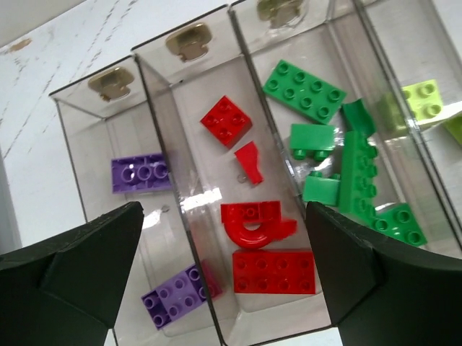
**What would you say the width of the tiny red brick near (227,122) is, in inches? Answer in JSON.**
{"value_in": 1.3}

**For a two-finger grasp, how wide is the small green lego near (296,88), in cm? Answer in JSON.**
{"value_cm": 3.2}

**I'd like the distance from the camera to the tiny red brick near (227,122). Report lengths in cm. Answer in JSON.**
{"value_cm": 23.6}

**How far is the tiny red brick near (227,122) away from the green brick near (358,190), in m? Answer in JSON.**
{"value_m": 0.115}

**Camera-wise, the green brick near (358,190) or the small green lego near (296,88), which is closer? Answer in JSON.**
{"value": "green brick"}

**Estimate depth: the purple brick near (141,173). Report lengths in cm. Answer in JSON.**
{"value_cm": 25.0}

